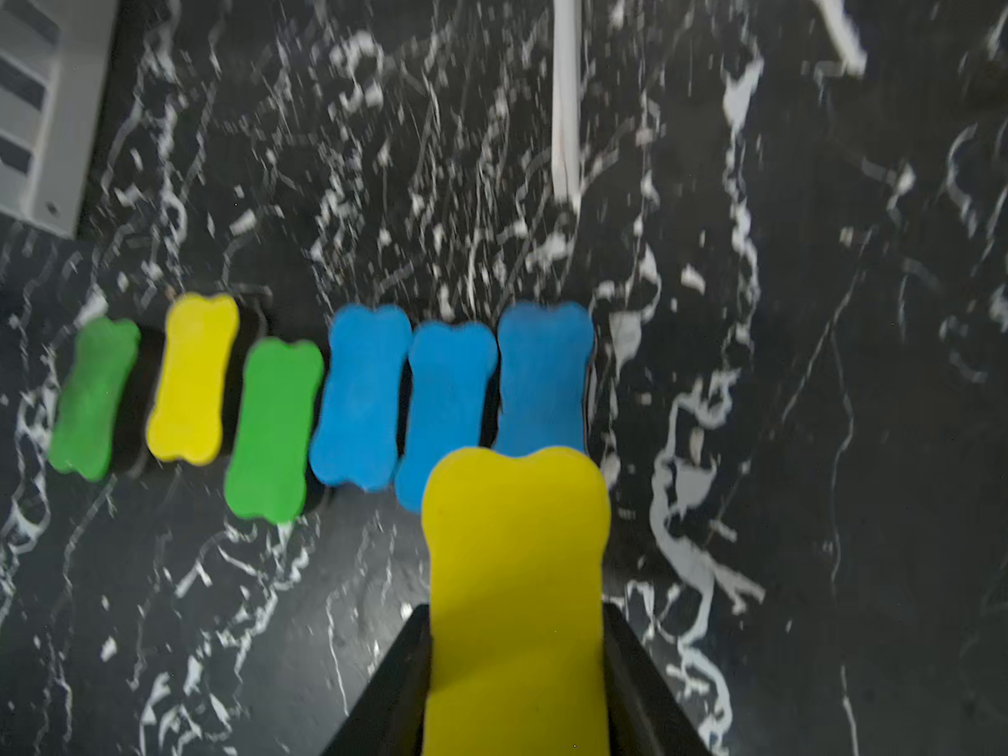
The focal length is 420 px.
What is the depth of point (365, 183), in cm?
21.5
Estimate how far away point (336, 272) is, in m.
0.211
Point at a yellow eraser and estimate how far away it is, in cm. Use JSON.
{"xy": [202, 321], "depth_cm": 19.9}
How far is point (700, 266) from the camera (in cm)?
17.9
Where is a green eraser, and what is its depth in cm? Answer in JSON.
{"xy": [281, 379], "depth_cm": 18.6}
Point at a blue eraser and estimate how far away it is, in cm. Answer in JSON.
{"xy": [353, 450], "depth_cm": 17.6}
